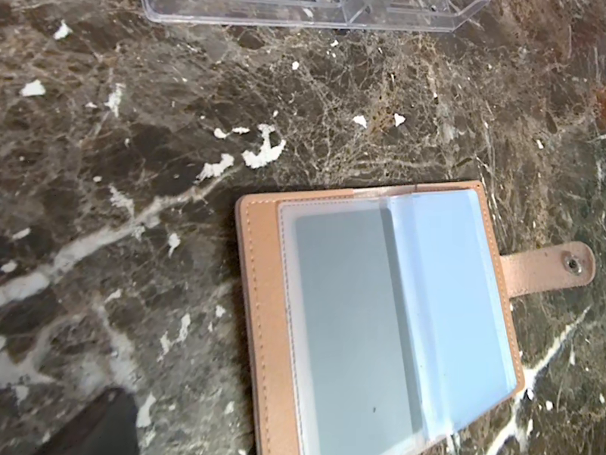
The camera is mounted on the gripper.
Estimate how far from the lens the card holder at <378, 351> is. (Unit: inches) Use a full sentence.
The distance from the camera to the card holder at <378, 351> is 8.4 inches.
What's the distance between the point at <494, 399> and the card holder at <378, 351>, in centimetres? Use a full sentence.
The real-world distance between the point at <494, 399> and the card holder at <378, 351> is approximately 7.9 centimetres.
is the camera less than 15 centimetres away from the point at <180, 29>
No
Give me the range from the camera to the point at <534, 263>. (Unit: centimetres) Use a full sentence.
The point at <534, 263> is at a depth of 28.3 centimetres.
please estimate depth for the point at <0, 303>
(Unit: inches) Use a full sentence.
The distance from the camera to the point at <0, 303> is 6.0 inches.
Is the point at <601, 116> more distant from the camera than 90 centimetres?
No
